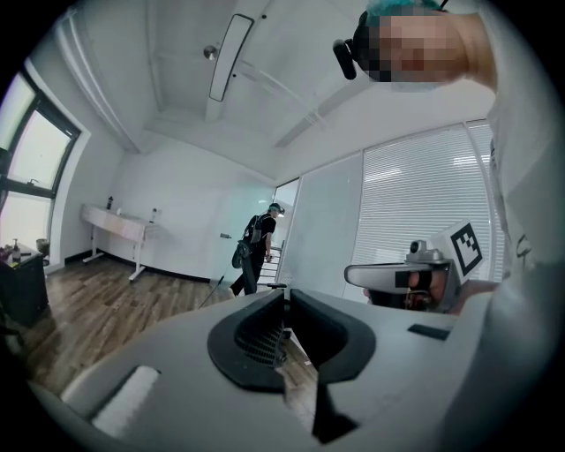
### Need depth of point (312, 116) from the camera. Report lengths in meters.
1.984 meters

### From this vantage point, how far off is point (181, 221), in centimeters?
205.7 centimeters

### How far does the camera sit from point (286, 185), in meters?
2.702 meters

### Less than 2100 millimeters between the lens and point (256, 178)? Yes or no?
No

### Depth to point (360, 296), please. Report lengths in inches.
38.6 inches

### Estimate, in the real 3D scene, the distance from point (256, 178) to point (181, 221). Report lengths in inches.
67.5 inches

